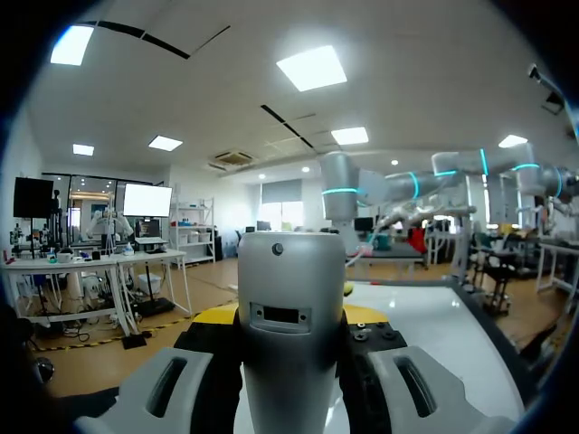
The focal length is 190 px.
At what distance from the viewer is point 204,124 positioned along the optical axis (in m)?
2.544

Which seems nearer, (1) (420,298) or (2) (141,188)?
(1) (420,298)

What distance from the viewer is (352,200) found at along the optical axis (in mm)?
491

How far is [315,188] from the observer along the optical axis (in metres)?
5.291

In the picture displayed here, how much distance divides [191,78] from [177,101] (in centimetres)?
53.1

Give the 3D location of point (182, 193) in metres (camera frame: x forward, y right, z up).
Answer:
(4.322, -2.891, 0.772)

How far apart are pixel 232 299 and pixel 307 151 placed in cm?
328.2

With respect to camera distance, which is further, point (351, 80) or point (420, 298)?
point (351, 80)

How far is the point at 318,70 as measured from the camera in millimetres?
1511

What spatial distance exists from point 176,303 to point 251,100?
2.842 meters

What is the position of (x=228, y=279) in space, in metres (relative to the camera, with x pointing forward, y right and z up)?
(3.291, -1.210, -1.037)

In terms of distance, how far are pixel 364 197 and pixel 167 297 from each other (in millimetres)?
2759

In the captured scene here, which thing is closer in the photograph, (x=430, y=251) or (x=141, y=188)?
(x=141, y=188)

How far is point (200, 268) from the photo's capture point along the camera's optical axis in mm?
4040

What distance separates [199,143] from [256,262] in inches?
154.82

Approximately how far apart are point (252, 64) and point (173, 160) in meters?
3.497

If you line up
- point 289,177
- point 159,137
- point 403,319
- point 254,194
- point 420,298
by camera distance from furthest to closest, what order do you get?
point 254,194 > point 289,177 > point 159,137 > point 420,298 > point 403,319

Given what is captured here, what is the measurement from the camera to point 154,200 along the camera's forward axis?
1.755m

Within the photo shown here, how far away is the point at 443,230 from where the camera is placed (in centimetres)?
358.4

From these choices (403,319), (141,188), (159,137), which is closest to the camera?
(403,319)

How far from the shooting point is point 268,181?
19.175 ft

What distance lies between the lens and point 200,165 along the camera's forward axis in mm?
4488

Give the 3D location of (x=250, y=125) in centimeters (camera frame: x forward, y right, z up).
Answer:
(275.9, -71.1, 159.8)
